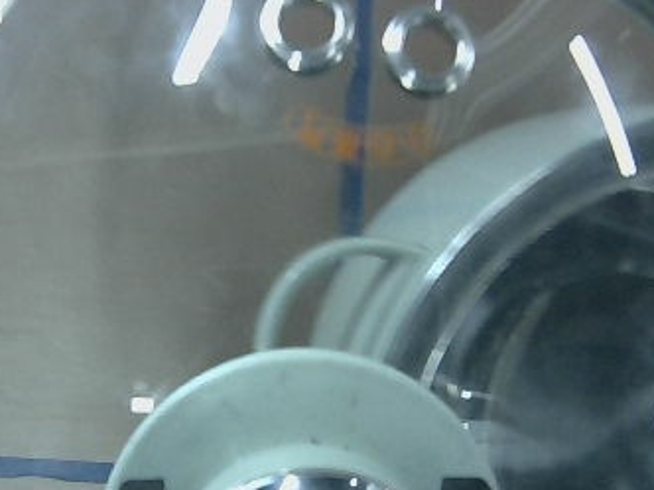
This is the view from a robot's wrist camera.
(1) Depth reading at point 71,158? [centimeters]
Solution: ~34.3 cm
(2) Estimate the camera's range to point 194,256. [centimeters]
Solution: ~40.5 cm
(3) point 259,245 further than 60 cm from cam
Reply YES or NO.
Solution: NO
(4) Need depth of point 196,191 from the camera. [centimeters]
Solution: ~39.1 cm
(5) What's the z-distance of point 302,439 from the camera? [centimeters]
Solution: ~14.5 cm
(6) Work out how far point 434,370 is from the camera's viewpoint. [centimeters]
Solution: ~21.7 cm
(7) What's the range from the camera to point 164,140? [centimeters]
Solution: ~35.2 cm
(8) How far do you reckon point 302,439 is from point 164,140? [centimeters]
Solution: ~22.7 cm
